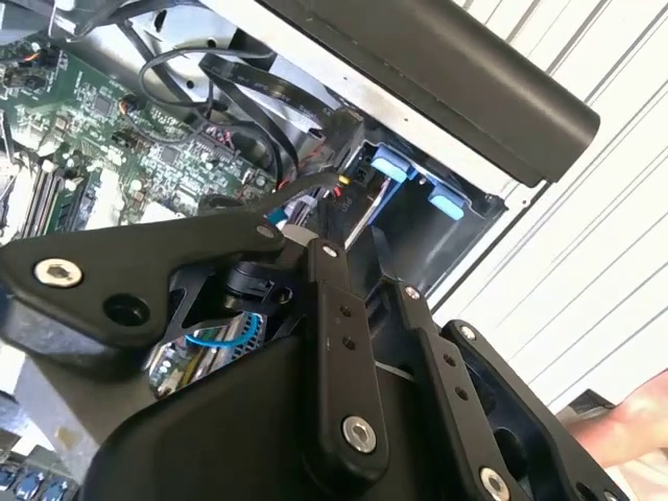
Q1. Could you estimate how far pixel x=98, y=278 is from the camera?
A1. approx. 7.2 cm

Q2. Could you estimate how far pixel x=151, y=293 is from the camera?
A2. approx. 7.4 cm

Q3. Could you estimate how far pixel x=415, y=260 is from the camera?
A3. approx. 24.7 cm

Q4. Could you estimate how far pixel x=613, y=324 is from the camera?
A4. approx. 38.6 cm

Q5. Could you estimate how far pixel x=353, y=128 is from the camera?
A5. approx. 14.6 cm

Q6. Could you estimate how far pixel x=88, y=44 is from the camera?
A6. approx. 30.8 cm

